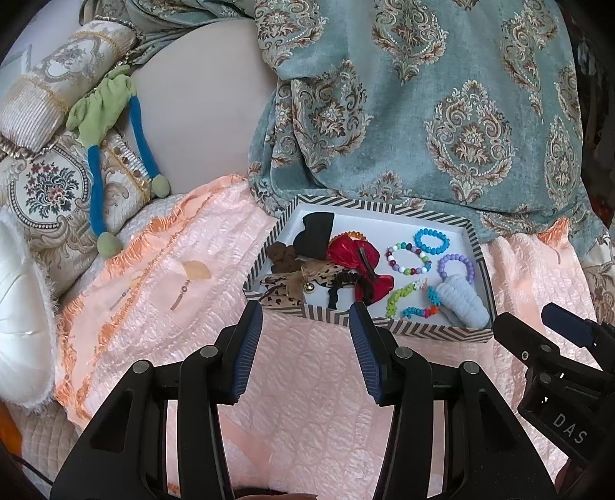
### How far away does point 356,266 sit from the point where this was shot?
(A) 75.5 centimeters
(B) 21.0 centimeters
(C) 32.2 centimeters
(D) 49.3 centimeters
(C)

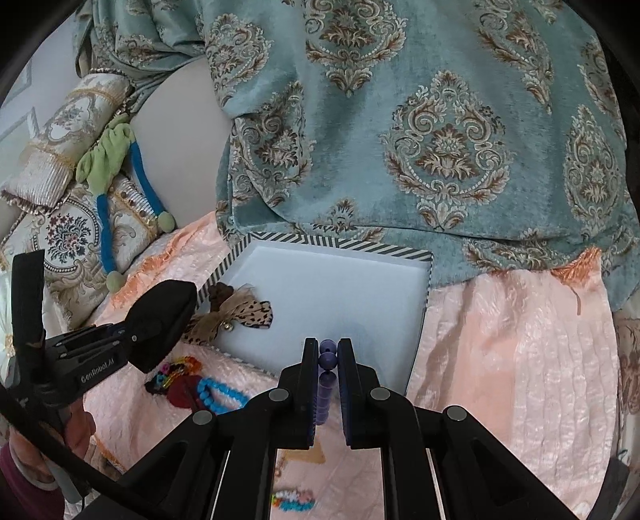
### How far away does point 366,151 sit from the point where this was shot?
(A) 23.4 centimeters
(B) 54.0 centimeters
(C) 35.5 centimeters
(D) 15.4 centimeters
(C)

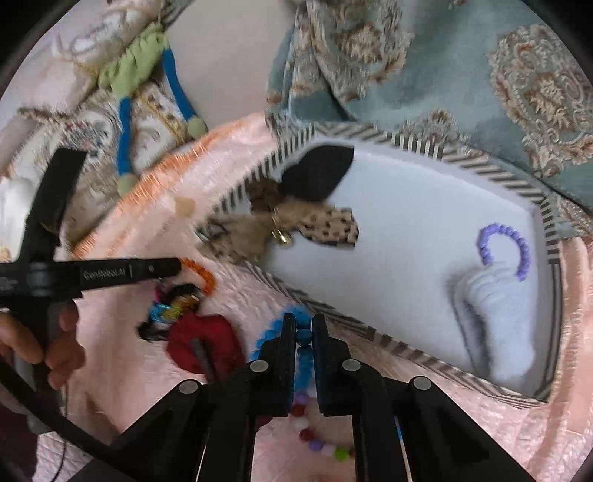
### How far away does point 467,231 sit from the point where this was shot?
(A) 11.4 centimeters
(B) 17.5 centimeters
(B)

